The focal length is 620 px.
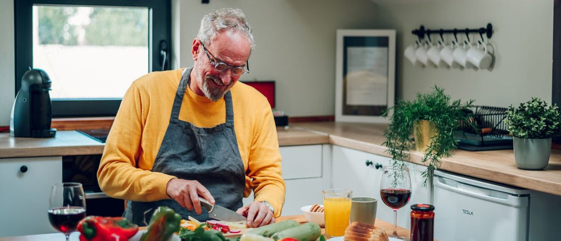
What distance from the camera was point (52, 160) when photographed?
2.74 metres

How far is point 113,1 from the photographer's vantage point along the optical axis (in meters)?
3.48

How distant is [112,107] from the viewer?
3.56m

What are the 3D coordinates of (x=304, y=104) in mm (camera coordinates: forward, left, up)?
(3895, -153, 103)

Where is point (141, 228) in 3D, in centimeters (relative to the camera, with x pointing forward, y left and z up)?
(159, 36, -28)

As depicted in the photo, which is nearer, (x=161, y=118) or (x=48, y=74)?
(x=161, y=118)

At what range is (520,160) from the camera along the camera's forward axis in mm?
2146

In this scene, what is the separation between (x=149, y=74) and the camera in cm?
218

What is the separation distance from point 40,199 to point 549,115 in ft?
6.91

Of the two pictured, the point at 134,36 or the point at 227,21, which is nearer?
the point at 227,21

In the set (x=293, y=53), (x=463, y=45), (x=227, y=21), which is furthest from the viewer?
(x=293, y=53)

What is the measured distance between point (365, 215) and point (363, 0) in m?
2.66

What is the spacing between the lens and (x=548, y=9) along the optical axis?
271 centimetres

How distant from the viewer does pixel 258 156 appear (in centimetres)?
218

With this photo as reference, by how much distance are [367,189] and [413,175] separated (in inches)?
14.6

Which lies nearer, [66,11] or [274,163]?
[274,163]

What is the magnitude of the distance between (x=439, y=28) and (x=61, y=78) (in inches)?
83.6

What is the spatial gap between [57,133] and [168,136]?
1327 mm

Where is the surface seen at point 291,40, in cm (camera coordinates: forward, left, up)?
(380, -7, 49)

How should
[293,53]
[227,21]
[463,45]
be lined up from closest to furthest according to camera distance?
1. [227,21]
2. [463,45]
3. [293,53]

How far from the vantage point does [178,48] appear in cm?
350

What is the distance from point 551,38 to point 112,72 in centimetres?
232

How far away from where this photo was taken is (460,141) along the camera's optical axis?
2633 millimetres
